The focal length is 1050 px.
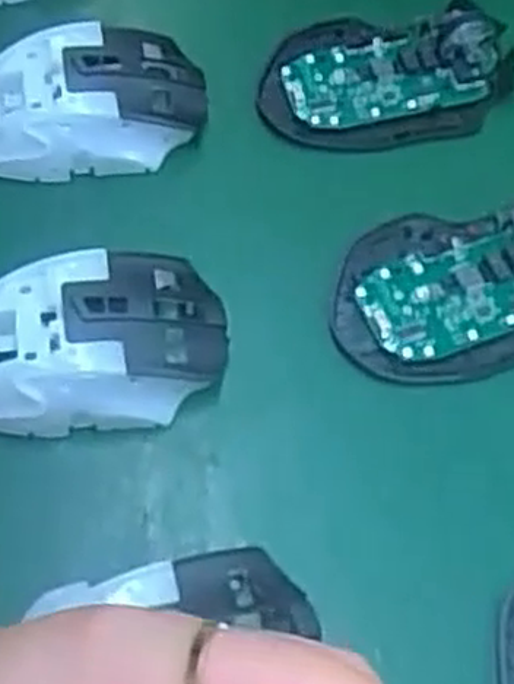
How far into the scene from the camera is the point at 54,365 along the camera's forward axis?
39.5cm

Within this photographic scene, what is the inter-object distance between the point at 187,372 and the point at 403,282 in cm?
10.0

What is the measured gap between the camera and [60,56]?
455 millimetres

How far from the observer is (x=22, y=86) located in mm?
458

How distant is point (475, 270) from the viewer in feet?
1.457

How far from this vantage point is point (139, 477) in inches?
16.16

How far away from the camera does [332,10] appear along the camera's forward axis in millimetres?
512

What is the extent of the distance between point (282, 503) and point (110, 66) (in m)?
0.202

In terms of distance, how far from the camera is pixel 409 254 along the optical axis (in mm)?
449

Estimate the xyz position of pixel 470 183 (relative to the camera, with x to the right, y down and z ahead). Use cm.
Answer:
(9.3, -7.0, 46.8)

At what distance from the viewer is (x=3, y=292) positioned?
409mm

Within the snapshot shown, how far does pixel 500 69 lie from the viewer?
0.491 meters

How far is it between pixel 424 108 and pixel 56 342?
20.6 cm

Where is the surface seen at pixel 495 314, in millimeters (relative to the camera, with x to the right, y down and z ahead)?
(95, -12, 439)

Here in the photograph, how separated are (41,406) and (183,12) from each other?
22.6 cm

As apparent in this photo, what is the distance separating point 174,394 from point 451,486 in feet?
0.358

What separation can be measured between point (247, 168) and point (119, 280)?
0.093 metres

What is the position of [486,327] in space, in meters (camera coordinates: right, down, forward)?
(0.092, -0.007, 0.438)
